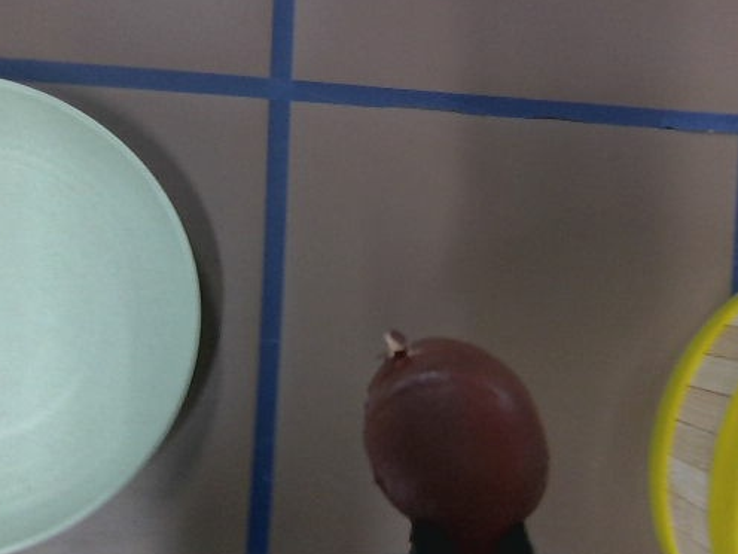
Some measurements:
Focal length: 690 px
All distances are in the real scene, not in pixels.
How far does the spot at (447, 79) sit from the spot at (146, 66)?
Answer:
The distance of the spot at (146, 66) from the spot at (447, 79) is about 13.8 cm.
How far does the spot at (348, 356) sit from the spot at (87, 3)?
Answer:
The distance of the spot at (87, 3) from the spot at (348, 356) is about 19.7 cm.
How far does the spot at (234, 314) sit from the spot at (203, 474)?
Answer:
The distance of the spot at (203, 474) from the spot at (234, 314) is about 7.4 cm.
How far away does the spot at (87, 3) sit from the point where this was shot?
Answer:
In camera coordinates, the spot at (87, 3) has a depth of 31.4 cm.
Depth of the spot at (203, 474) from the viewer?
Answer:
In this image, the depth of the spot at (203, 474) is roughly 32.0 cm.
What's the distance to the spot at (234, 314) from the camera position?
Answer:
Measured from the camera, the spot at (234, 314) is 32.1 cm away.
